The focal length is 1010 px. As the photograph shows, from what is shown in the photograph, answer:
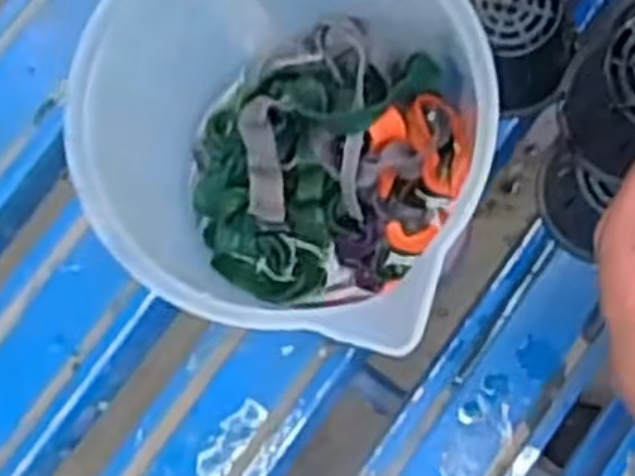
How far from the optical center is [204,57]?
1.504 ft

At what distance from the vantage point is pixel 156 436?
22.00 inches

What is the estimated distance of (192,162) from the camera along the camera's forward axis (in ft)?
1.495

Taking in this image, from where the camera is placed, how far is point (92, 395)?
22.81 inches

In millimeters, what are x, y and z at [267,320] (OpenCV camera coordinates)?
(-15, 27, 346)

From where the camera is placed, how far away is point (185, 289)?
13.90 inches

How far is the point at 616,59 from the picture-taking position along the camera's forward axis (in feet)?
1.381

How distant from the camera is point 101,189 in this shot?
366 mm

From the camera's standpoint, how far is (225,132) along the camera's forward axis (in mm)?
452

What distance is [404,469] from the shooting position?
0.537m

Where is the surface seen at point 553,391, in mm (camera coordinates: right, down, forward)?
(128, 82, 533)

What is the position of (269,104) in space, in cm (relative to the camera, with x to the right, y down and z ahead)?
(-1.8, -5.7, 43.6)
